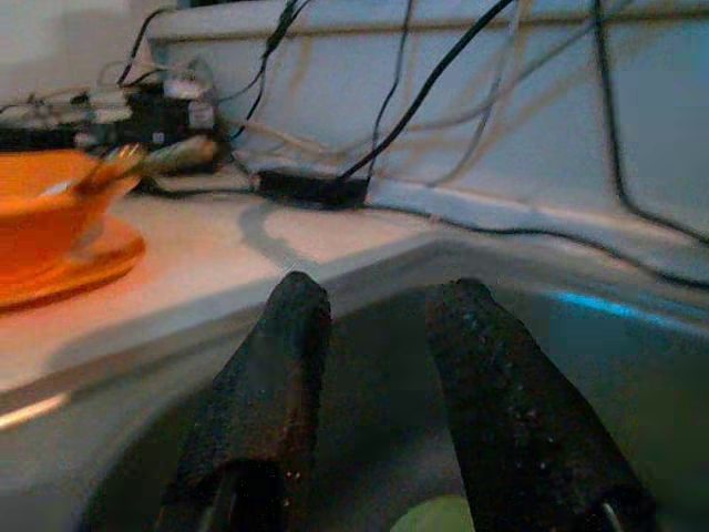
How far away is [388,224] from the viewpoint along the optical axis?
1.517ft

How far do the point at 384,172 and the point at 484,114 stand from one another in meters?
0.136

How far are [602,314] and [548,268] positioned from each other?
59 millimetres

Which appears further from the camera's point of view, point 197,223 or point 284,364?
point 197,223

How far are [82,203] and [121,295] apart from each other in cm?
6.5

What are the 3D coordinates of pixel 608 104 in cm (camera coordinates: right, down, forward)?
(17.8, -10.6, 30.6)

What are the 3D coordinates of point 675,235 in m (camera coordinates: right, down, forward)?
(0.252, -0.017, 0.344)

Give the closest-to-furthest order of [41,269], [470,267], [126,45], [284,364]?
[284,364] → [41,269] → [470,267] → [126,45]

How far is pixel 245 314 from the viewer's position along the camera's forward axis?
10.23 inches

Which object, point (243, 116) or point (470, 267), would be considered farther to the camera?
point (243, 116)

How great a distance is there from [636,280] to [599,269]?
2.8 centimetres

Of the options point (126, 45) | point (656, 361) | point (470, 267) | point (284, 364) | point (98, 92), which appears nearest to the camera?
point (284, 364)

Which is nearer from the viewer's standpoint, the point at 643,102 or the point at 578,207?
the point at 643,102

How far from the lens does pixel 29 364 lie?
0.200m

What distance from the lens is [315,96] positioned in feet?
1.810

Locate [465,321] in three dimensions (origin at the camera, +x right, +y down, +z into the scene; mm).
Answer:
(21, 12, 83)

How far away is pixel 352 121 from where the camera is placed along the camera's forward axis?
0.519 metres

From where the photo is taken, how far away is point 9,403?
171 millimetres

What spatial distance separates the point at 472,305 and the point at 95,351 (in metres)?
0.197

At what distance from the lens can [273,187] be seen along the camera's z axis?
550 mm

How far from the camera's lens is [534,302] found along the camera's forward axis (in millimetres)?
334

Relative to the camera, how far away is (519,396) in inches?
2.57

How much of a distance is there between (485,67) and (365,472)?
354 millimetres
